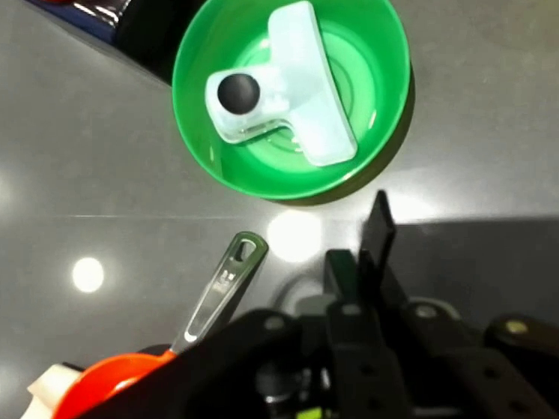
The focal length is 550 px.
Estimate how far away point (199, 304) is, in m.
0.31
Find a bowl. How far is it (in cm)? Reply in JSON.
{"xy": [261, 167], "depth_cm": 31.7}
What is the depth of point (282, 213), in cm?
32.2
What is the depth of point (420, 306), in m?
0.13
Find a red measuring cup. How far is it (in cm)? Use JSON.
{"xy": [121, 369], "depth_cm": 31.0}
